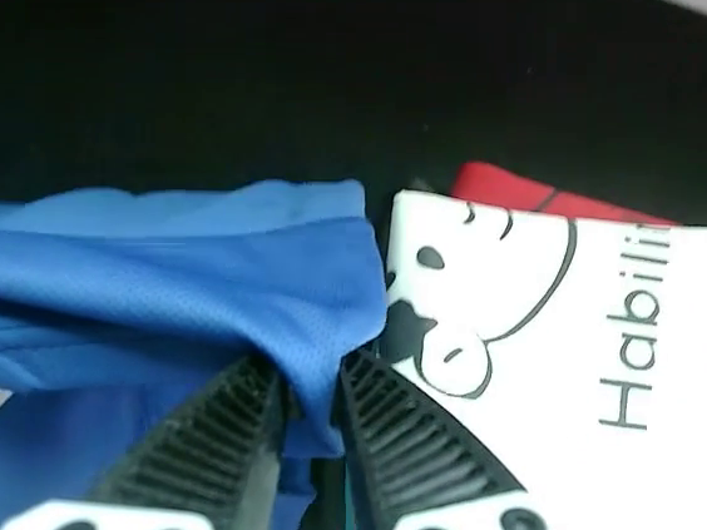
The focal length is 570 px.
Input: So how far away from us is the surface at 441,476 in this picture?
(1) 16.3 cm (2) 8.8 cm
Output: 2
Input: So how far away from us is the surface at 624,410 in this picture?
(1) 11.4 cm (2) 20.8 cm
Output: 2
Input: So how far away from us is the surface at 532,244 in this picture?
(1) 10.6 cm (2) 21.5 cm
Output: 2
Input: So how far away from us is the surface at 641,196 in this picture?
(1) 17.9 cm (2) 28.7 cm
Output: 2
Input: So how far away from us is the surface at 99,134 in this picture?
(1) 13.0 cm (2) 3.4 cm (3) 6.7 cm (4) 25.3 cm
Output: 4
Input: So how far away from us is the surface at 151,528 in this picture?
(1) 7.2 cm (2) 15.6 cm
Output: 1
